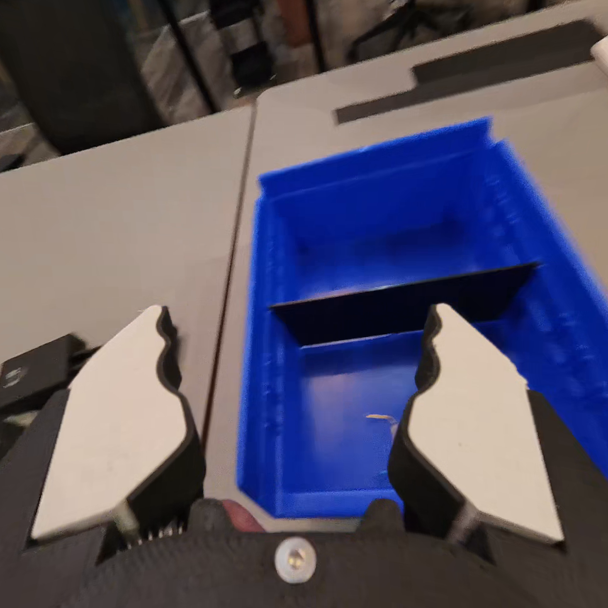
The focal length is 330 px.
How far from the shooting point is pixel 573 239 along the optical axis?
1.084 feet

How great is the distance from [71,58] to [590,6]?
105.2cm

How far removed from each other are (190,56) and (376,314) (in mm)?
1758

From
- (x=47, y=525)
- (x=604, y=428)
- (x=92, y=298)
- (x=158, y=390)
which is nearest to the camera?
(x=47, y=525)

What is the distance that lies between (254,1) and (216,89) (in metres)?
0.608

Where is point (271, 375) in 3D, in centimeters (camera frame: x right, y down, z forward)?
(-2.4, 5.6, 24.8)

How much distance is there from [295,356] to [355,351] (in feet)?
0.189

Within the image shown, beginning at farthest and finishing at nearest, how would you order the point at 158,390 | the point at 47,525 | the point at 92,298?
the point at 92,298 > the point at 158,390 > the point at 47,525

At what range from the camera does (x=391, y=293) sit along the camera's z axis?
10.18 inches

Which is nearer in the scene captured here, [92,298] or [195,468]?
[195,468]

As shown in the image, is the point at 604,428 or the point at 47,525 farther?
the point at 604,428

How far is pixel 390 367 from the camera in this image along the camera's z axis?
0.297 metres

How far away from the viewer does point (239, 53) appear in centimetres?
232.3

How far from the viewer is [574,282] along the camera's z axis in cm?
20.5

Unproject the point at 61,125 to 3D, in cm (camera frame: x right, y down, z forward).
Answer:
(-68.3, -49.4, 97.4)

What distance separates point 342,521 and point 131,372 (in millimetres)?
228

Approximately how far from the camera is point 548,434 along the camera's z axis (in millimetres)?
71

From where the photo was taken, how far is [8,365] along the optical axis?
15.88 inches

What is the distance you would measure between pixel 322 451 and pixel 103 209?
22.42 inches

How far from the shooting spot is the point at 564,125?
1.381ft

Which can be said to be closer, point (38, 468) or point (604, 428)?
point (38, 468)

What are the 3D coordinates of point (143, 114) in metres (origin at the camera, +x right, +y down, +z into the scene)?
(-0.406, -0.470, 0.880)

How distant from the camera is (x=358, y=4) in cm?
265.3
